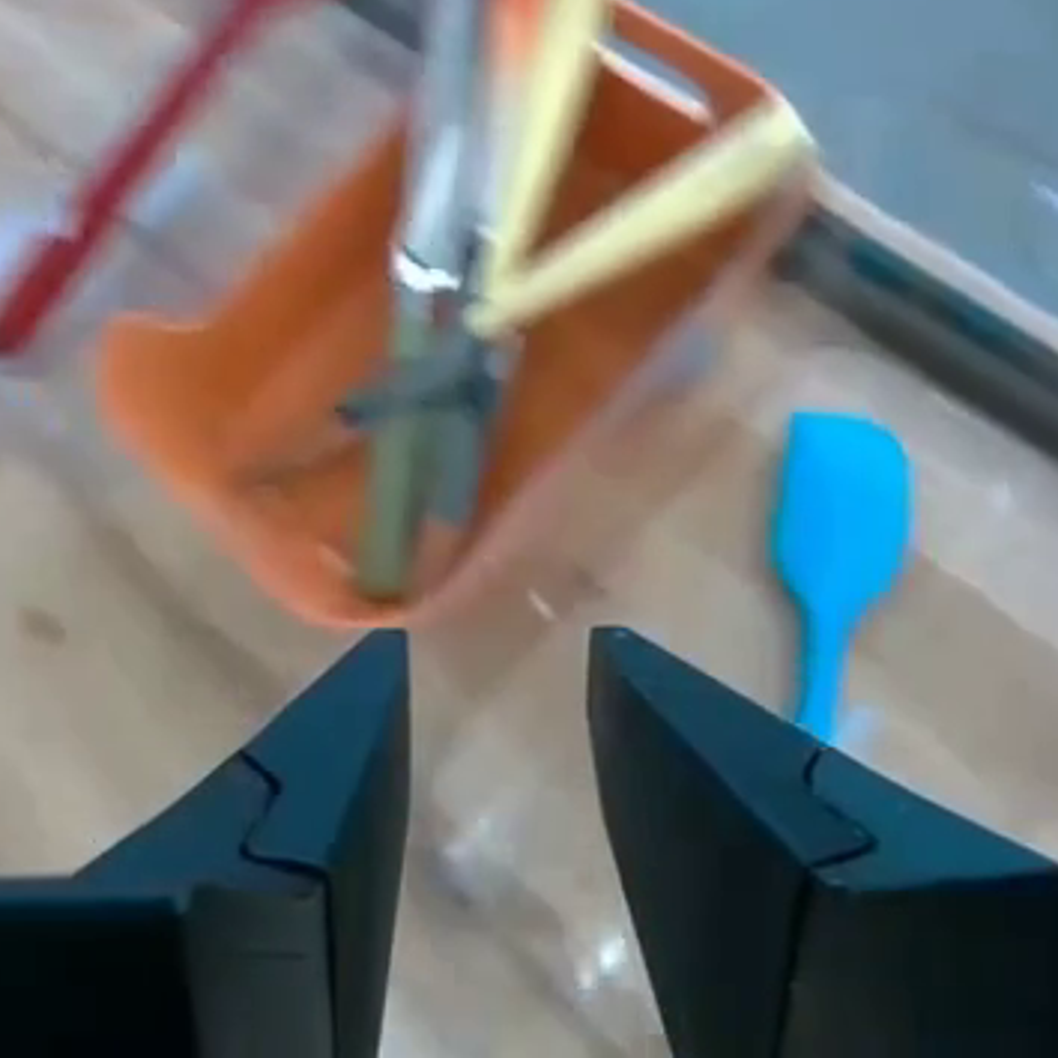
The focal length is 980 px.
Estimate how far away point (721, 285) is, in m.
0.274
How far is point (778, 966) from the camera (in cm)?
6.6
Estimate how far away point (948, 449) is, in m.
0.316
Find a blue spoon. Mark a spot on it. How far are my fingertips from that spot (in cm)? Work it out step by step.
Where the fingertips would meet: at (523, 688), depth ≈ 10.9 cm
Blue spoon: at (835, 536), depth ≈ 30.6 cm
Ahead = object depth − fingertip depth = 30.6 − 10.9 = 19.7 cm
Right of the fingertips ≈ 11.7 cm
Down from the fingertips ≈ -1.4 cm
Total distance = √(ahead² + right² + down²) = √(19.7² + 11.7² + (-1.4)²) = 23.0 cm
